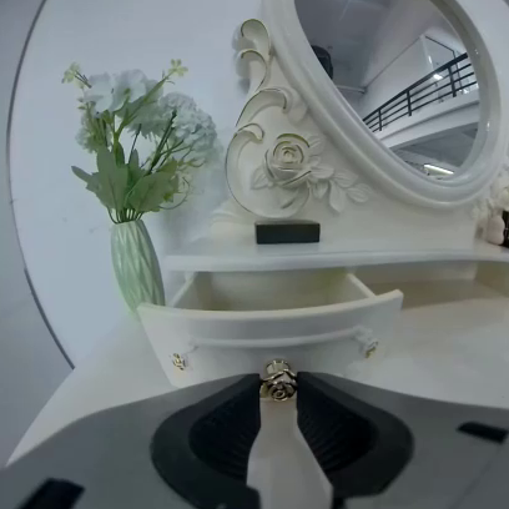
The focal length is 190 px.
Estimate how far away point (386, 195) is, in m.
0.25
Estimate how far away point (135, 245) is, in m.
0.18
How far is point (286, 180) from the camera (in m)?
0.22
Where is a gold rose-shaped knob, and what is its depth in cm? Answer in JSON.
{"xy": [278, 379], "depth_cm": 9.8}
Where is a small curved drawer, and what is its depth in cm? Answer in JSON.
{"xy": [273, 332], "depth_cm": 10.1}
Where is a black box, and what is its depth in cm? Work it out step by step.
Location: (286, 232)
Opposite edges: (255, 233), (319, 233)
Span in the image = 319 - 255 = 64 px
Real span ~ 6.2 cm
Depth = focal length * real span / span in the image = 190 * 6.2 / 64 = 18.4 cm
